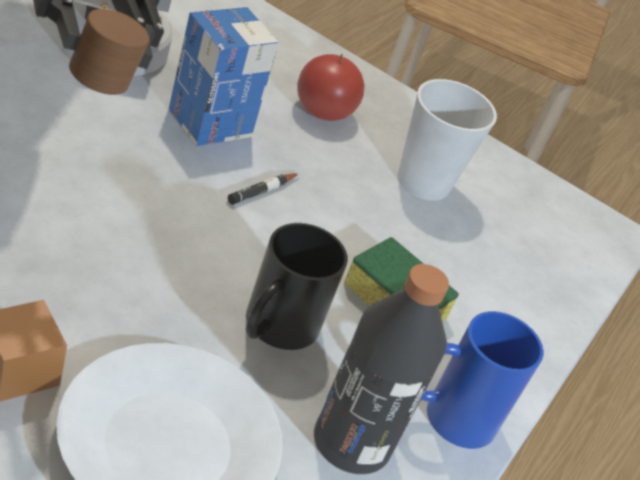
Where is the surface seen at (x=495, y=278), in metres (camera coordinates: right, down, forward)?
(0.182, 0.040, 1.131)

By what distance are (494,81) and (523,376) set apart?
2.38m

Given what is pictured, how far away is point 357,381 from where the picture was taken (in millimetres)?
839

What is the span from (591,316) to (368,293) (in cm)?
25.1

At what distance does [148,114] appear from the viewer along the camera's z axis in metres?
1.18

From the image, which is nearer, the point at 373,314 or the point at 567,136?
the point at 373,314

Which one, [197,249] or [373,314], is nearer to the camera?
[373,314]

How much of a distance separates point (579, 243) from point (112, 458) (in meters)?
0.61

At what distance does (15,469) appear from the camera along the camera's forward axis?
818mm

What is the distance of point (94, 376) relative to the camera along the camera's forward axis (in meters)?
0.88

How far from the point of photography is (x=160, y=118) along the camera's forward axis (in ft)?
3.86

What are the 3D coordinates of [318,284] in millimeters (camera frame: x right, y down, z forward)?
(-1, 38, 926)

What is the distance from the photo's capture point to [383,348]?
81.0 cm

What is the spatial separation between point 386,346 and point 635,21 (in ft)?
10.49

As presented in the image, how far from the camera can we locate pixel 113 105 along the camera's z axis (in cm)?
117.0

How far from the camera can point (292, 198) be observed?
1.14 meters

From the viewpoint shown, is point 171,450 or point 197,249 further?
point 197,249
